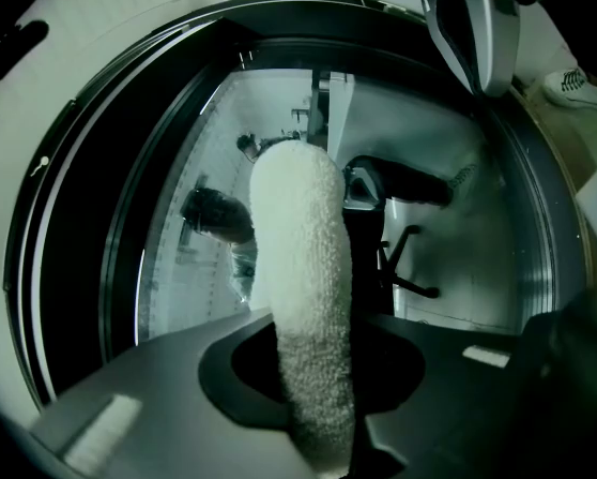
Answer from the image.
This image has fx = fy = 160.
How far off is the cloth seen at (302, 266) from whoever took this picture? That's 0.074 m.
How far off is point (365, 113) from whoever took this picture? That's 0.423 m.
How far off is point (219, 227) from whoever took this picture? That's 0.526 m.
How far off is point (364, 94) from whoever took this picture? That's 0.364 m.
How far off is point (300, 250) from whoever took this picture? That's 0.076 m.
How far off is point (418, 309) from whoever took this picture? That's 0.678 m.
